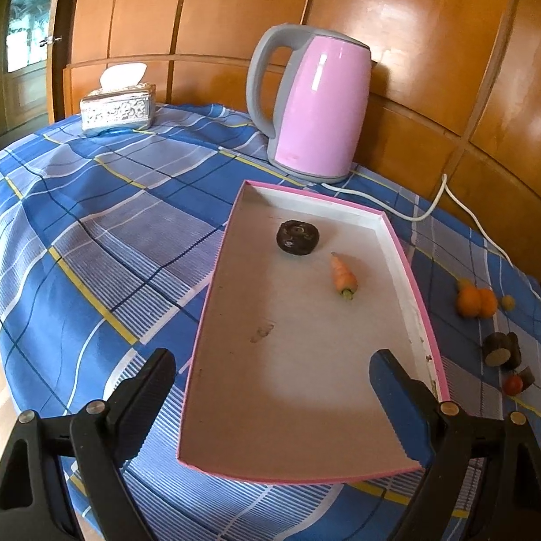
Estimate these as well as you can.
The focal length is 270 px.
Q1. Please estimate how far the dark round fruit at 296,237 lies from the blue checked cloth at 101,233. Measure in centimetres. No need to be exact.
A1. 21

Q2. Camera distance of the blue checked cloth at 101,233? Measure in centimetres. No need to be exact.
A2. 25

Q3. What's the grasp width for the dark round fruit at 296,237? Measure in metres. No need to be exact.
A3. 0.04

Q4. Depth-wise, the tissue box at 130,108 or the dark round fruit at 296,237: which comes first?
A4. dark round fruit

